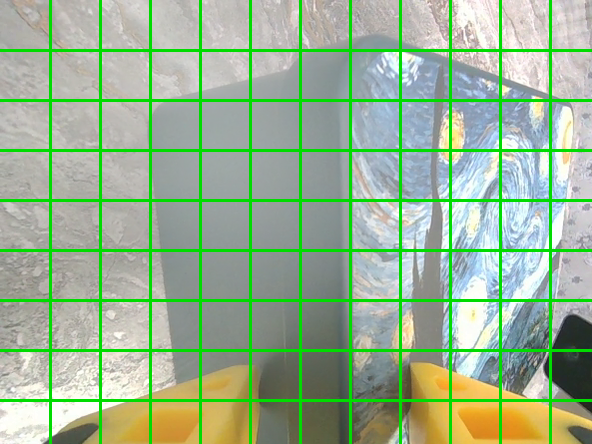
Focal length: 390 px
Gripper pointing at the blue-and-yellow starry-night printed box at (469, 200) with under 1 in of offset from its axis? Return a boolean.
false
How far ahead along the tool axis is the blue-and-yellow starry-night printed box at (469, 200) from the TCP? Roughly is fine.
approx. 1 in
